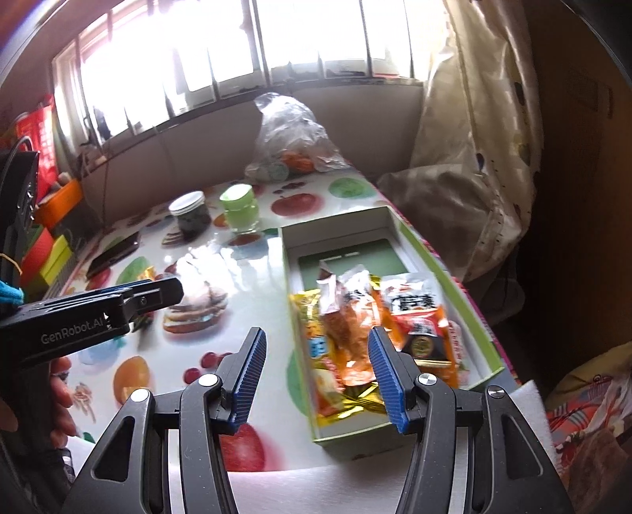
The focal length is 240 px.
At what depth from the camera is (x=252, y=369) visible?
92mm

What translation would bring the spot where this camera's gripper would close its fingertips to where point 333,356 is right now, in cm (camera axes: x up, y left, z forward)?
(-3.1, -1.3, 5.1)

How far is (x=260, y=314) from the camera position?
0.817ft

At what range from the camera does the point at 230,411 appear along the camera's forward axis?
0.067 m

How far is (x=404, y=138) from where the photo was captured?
610 mm

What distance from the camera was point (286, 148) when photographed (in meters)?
0.460

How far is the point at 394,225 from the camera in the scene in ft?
0.966

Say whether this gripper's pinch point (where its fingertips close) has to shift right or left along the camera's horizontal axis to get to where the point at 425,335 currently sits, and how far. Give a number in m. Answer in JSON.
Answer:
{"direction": "right", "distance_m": 0.072}

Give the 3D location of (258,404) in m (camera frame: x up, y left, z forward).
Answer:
(-0.113, 0.048, 0.178)

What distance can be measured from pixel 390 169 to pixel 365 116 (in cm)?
17.8

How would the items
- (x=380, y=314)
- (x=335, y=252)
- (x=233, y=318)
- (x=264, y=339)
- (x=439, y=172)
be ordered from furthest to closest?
(x=439, y=172) → (x=335, y=252) → (x=233, y=318) → (x=380, y=314) → (x=264, y=339)

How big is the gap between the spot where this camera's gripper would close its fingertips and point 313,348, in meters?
0.063

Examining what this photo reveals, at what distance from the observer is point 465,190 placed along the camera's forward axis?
0.486 m

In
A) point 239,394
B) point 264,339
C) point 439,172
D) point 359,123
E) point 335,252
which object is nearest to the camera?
point 239,394

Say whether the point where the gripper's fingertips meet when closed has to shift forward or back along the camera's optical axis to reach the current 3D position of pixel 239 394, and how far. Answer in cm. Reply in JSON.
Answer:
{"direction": "back", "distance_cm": 5.5}

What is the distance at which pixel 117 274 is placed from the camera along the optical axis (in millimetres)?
349

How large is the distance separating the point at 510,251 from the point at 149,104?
3.288ft

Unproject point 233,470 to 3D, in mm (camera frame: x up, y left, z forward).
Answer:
(-158, 65, 134)

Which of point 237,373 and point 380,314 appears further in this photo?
point 380,314

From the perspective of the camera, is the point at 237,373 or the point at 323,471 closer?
the point at 237,373

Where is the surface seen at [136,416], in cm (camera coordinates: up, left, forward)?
(-4.6, 5.6, 5.0)

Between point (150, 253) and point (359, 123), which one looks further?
point (359, 123)

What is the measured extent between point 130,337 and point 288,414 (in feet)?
0.761

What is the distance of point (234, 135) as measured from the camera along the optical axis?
0.541m

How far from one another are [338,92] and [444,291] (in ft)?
1.903

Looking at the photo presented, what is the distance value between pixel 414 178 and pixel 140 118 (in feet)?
2.583

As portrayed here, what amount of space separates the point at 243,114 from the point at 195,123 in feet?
0.436
